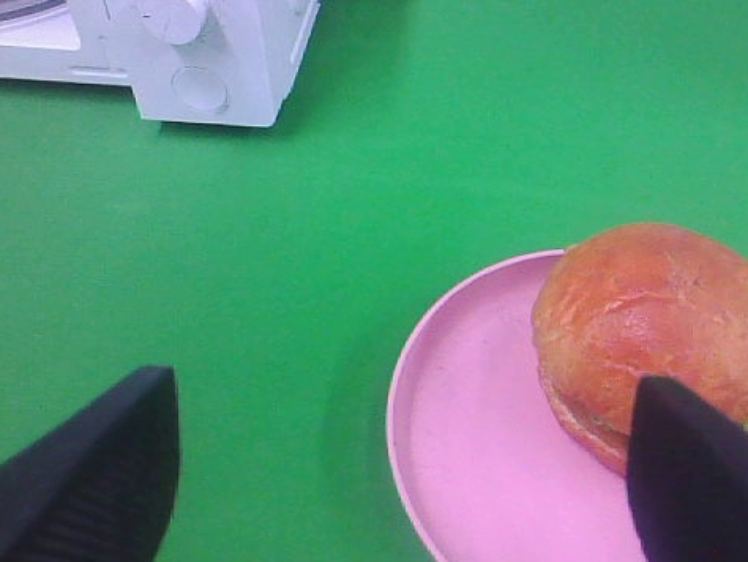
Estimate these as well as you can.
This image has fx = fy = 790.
Query: Lateral shift needed to align the end effector with the burger? Report lengths in cm. Round it. Leave out the unit. Count right as positive.
Result: 11
Query: Lateral shift needed to align the end effector with the pink plate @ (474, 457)? Report lengths in cm. Round it. Leave out the unit. Count right as positive.
Result: 4
Query: What up/down adjustment of the end effector, in its own frame, centers it on the pink plate? Report lengths in cm. Round it. Leave out the unit. Positive means down.
Result: 17
Query: Estimate how far from the lens the pink plate is. Report lengths in cm. Round it. Leave out the unit.
Result: 38
Query: What distance separates the burger from the camera? Report lengths in cm. Round it. Leave out the unit.
Result: 32
